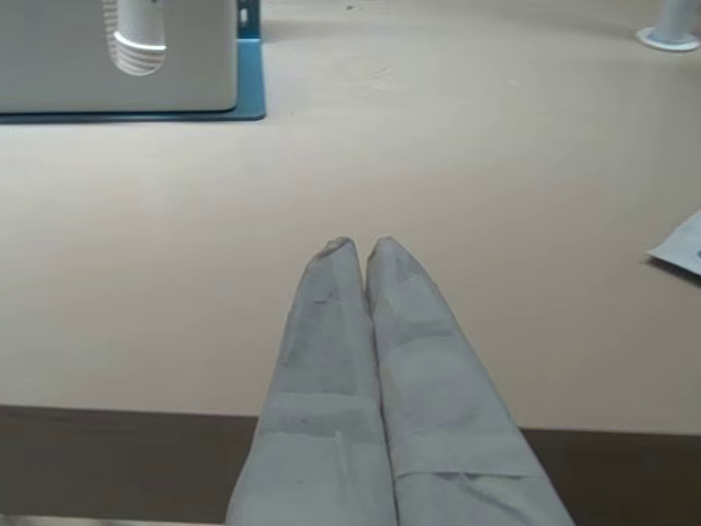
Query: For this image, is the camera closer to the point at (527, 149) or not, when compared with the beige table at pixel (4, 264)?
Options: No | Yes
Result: No
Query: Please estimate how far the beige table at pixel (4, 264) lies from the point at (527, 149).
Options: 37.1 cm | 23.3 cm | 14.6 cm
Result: 37.1 cm
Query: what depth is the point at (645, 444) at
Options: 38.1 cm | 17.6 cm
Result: 38.1 cm
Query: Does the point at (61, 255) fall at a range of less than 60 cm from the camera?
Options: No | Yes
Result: Yes
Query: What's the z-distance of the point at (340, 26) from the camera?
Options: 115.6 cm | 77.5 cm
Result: 77.5 cm
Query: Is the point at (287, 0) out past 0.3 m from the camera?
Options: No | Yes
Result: Yes
